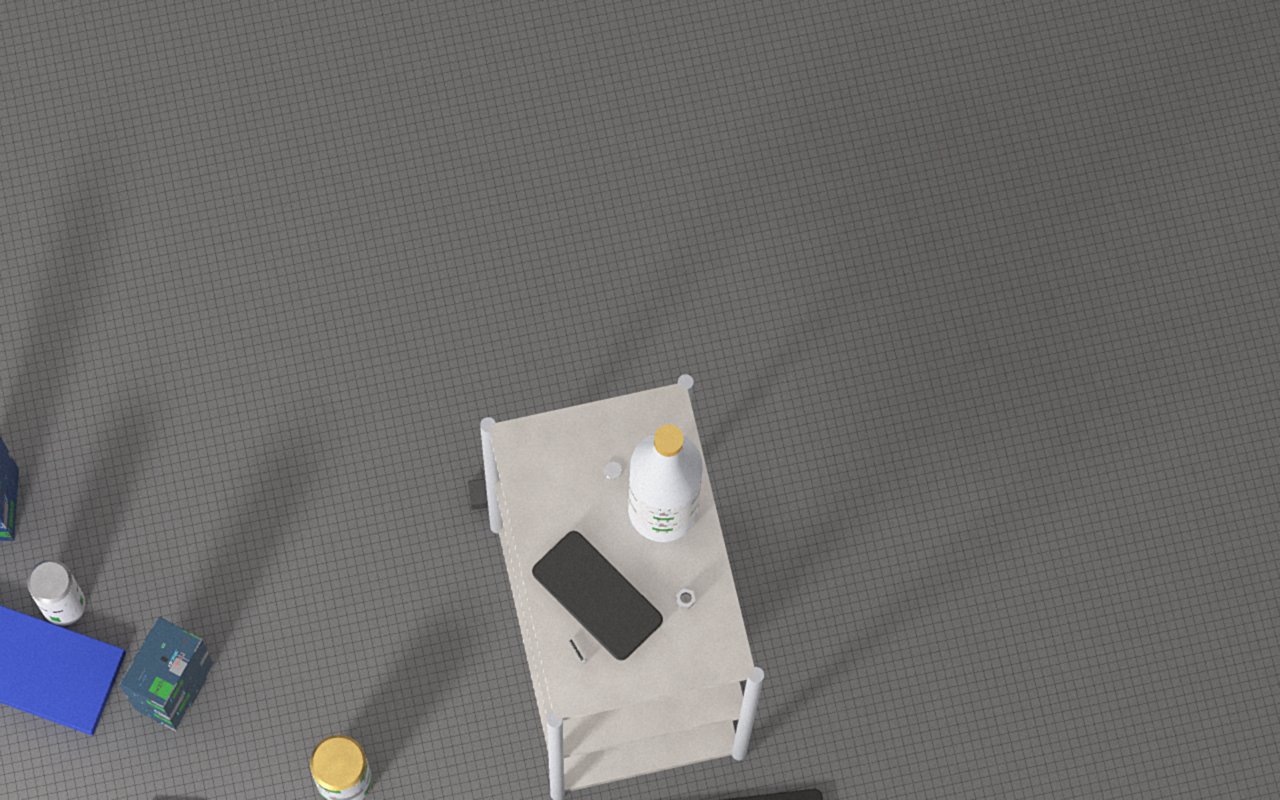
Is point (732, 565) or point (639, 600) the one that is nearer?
point (639, 600)

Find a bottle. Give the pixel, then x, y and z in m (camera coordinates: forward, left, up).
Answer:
(665, 485), at (4.066, -0.027, -0.089)

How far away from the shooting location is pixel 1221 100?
492.4cm

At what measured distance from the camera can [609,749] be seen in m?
4.68

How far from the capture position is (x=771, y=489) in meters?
4.78

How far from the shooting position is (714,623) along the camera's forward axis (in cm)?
424.4

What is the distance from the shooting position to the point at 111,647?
4.70 meters

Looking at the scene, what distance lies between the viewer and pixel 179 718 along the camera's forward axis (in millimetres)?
4668

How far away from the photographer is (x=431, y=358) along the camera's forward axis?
4821 millimetres

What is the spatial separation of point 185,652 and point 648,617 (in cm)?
63.0

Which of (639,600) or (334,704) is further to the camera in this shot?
(334,704)

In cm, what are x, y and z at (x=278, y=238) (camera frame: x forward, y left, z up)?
(485.9, 44.9, 20.1)

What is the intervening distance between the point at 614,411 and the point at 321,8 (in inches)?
35.20

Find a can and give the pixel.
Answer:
[340,769]

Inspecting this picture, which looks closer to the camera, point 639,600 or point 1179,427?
point 639,600

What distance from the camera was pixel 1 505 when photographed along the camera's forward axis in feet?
15.24

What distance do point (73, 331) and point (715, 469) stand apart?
2.658ft

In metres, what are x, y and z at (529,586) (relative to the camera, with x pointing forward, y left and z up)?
(4.252, 0.120, -0.203)

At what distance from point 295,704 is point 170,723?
6.13 inches
